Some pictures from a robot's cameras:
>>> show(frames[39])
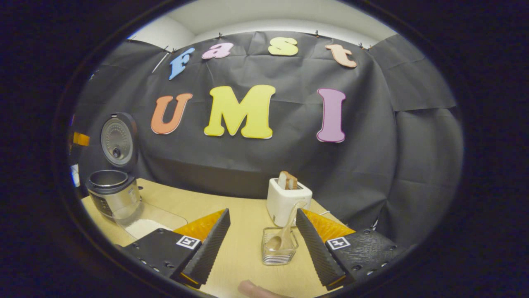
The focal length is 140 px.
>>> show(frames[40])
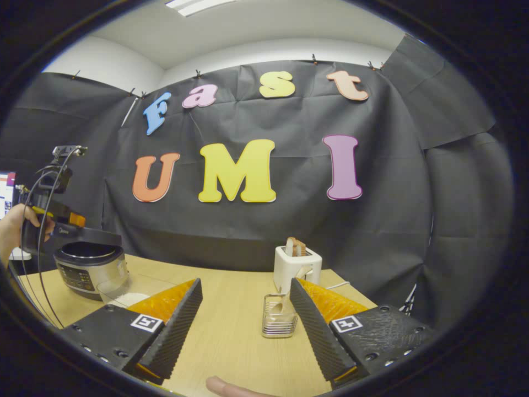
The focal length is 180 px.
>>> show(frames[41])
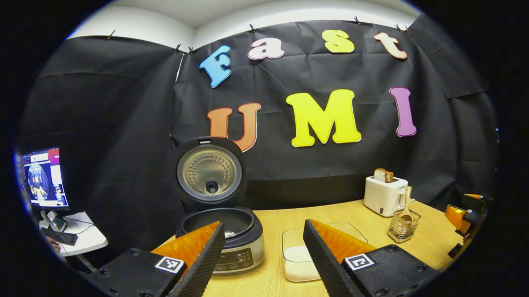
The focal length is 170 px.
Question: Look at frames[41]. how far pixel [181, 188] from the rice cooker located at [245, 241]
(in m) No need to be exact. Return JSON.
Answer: {"value_m": 0.27}

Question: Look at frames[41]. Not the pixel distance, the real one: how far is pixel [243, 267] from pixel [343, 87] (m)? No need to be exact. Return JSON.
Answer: {"value_m": 0.83}

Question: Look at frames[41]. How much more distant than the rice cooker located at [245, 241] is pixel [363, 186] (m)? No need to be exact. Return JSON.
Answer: {"value_m": 0.37}

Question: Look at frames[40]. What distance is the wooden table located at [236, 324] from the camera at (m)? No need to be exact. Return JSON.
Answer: {"value_m": 0.33}

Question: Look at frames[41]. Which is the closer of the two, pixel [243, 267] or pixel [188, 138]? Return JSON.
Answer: {"value": "pixel [243, 267]"}

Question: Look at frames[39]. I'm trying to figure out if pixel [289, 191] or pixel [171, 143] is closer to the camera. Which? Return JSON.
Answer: {"value": "pixel [289, 191]"}

